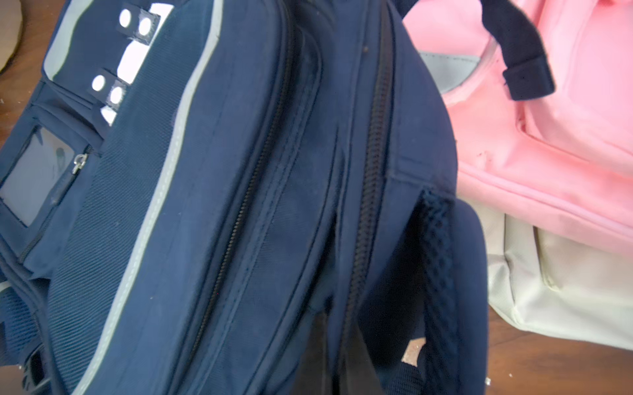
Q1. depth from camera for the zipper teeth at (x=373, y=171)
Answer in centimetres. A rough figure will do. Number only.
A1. 8

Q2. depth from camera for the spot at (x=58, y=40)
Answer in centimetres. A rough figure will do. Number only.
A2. 20

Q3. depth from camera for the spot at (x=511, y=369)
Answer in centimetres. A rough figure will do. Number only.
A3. 18

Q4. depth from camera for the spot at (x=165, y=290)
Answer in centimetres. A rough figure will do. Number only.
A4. 10

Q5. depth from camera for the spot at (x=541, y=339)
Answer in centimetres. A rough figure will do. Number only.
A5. 19

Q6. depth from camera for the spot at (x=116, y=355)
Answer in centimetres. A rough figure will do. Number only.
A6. 11

